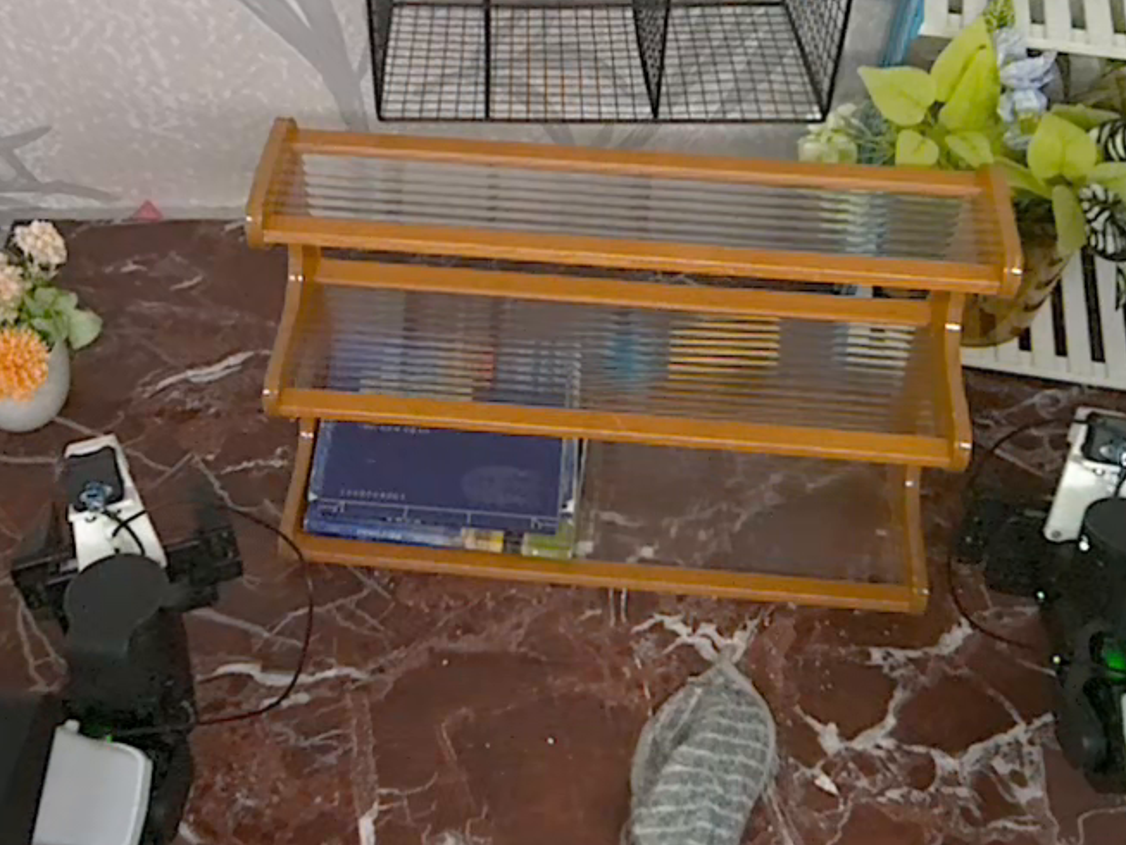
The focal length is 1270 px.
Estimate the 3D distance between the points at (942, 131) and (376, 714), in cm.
59.8
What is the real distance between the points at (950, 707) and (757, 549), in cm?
18.0
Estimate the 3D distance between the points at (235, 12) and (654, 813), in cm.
72.7
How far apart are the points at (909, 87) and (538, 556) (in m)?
0.449
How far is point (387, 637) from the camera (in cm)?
95.9
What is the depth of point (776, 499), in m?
1.038
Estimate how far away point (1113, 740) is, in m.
0.705
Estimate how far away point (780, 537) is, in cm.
102.1
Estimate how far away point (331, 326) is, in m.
1.053
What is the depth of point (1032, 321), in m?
1.127
